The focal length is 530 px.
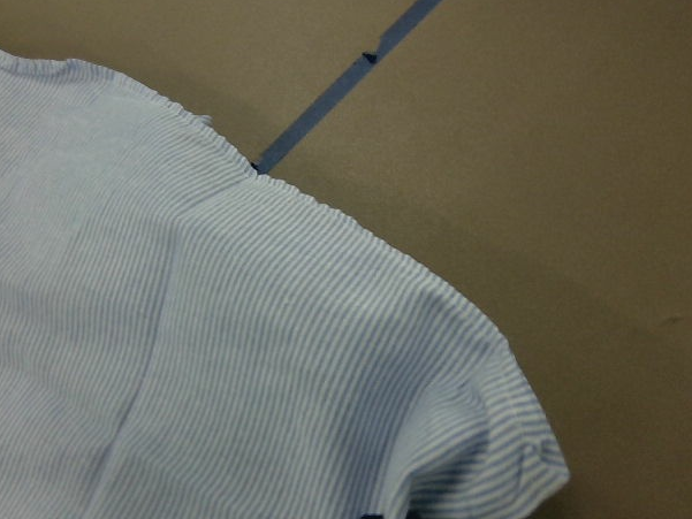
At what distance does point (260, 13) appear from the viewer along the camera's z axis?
0.902 ft

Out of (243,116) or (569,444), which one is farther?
(243,116)

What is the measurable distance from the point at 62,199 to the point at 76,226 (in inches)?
0.78

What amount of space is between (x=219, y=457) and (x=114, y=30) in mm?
251

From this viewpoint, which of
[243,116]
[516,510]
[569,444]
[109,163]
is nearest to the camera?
[516,510]

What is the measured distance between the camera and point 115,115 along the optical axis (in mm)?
242

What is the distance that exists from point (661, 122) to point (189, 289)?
18.4 centimetres

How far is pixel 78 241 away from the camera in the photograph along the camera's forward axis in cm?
21.0

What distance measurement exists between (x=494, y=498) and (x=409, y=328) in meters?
0.05

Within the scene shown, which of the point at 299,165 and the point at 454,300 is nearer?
the point at 454,300

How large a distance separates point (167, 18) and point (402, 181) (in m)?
0.18

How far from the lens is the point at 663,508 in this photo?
0.511ft

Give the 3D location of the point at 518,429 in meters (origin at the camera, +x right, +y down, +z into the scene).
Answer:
(0.048, 0.047, 0.148)

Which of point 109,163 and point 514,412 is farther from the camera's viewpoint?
point 109,163

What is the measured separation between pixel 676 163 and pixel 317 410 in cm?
15.3

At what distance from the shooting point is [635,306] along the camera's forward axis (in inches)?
6.97

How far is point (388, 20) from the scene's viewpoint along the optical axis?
0.25 meters

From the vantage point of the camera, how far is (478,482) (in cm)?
14.7

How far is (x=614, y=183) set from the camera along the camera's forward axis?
0.633 feet

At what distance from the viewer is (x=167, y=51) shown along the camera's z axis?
28.6cm

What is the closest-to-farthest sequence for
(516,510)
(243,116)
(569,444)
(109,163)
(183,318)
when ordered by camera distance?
1. (516,510)
2. (569,444)
3. (183,318)
4. (109,163)
5. (243,116)

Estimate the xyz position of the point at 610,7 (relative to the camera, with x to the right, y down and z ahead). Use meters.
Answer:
(0.110, -0.105, 0.220)

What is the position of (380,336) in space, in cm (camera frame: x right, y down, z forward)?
(1.1, 2.4, 16.5)
